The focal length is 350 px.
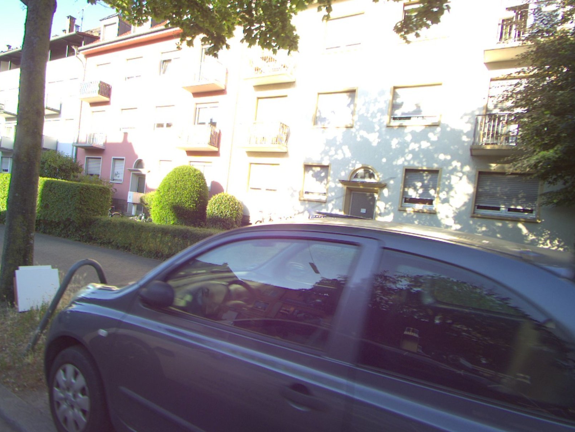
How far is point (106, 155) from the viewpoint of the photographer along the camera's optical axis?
22.0m

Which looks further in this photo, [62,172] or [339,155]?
[62,172]

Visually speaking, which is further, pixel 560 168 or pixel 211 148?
pixel 211 148

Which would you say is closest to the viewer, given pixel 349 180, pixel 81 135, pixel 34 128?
pixel 34 128

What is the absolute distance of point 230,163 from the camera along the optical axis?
56.3 feet

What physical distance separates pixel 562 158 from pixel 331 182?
329 inches

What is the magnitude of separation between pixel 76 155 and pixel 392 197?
2117cm

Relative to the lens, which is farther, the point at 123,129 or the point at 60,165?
the point at 123,129

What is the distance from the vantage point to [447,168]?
12640 millimetres

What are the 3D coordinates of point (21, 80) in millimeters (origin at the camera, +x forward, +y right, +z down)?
(4199, -3243, -1585)

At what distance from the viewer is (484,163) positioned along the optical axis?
1212 centimetres

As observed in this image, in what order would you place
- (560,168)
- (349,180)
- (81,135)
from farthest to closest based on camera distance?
(81,135) → (349,180) → (560,168)

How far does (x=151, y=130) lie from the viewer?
20.1 meters

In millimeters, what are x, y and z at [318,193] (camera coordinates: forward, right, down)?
(15129, 1304, -890)

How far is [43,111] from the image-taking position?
4.36 meters

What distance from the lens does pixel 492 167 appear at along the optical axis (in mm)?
11972

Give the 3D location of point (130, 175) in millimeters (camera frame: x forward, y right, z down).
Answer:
(20773, -9393, -2318)

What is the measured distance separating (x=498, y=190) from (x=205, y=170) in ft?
42.5

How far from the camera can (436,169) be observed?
41.9ft

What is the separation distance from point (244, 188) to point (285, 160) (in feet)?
7.86

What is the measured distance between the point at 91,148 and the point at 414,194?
19485mm

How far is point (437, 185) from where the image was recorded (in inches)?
507

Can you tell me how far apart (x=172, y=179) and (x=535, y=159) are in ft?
42.4
